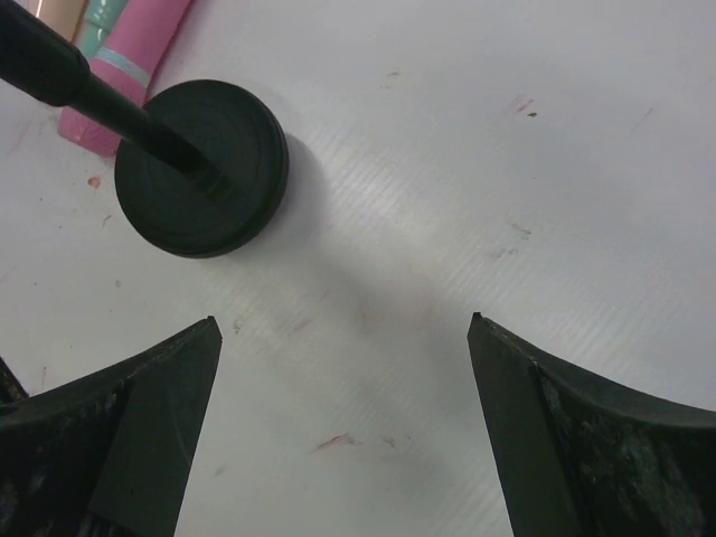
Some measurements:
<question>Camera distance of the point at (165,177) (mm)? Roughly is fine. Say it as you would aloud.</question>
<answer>Two hundred sixty-two millimetres.</answer>
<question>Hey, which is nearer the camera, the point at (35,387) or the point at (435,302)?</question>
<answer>The point at (435,302).</answer>
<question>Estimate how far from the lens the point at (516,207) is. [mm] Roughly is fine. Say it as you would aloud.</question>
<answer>Two hundred fifty-seven millimetres.</answer>
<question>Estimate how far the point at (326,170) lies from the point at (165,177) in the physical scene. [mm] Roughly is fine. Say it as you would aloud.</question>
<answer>Ninety-nine millimetres.</answer>
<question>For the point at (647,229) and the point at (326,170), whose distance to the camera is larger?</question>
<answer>The point at (326,170).</answer>
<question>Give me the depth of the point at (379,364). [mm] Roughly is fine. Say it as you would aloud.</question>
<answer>Two hundred sixty-eight millimetres.</answer>
